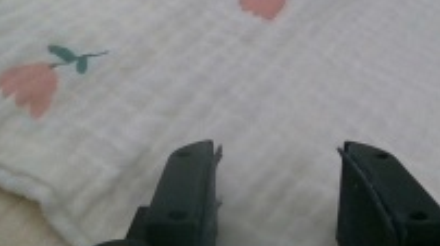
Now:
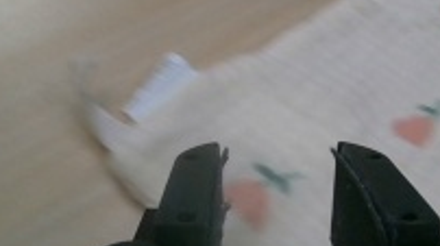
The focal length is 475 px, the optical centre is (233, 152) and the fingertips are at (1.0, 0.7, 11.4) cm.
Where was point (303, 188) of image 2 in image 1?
[107, 65]
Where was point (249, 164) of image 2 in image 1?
[43, 46]
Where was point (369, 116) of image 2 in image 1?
out of view
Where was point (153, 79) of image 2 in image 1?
out of view
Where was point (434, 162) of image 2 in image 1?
[286, 34]
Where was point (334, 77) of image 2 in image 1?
out of view
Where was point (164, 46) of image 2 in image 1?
out of view
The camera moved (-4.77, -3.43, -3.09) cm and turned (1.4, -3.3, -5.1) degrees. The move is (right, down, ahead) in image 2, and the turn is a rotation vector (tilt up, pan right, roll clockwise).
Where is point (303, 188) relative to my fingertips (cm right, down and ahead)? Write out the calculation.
Same point in image 1: (107, 65)
Lens distortion: small
With the camera's turn undone = (107, 65) rotated by (-1.4, 3.3, 5.1) degrees = (144, 69)
Disparity in x = 144 − 303 = -159 px
Pixels from centre = 144 − 233 = -89 px
Depth = (focal length × move right − pixels from centre × move ahead) / disparity = (475 × (-4.77) − (-89) × (-3.09)) / (-159) = (-2265.75 − 275.01) / (-159) = -2540.76 / (-159) = 16.0 cm
Right of the camera = (x − centre x) × depth / focal length = (303 − 233) × 16.0 / 475 = 2.4 cm
Down from the camera = (y − centre y) × depth / focal length = (188 − 152) × 16.0 / 475 = 1.2 cm
From the fingertips = (right, down, depth) − fingertips = (2.4, 1.2, 16.0) − (1.0, 0.7, 11.4) = (1.4, 0.5, 4.6) cm
Between the fingers? no
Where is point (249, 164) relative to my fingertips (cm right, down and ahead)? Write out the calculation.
Same point in image 1: (43, 46)
Lens distortion: small
With the camera's turn undone = (43, 46) rotated by (-1.4, 3.3, 5.1) degrees = (84, 45)
Disparity in x = 84 − 249 = -165 px
Pixels from centre = 84 − 233 = -149 px
Depth = (focal length × move right − pixels from centre × move ahead) / disparity = (475 × (-4.77) − (-149) × (-3.09)) / (-165) = (-2265.75 − 460.41) / (-165) = -2726.16 / (-165) = 16.5 cm
Right of the camera = (x − centre x) × depth / focal length = (249 − 233) × 16.5 / 475 = 0.6 cm
Down from the camera = (y − centre y) × depth / focal length = (164 − 152) × 16.5 / 475 = 0.4 cm
From the fingertips = (right, down, depth) − fingertips = (0.6, 0.4, 16.5) − (1.0, 0.7, 11.4) = (-0.4, -0.3, 5.1) cm
Between the fingers? no
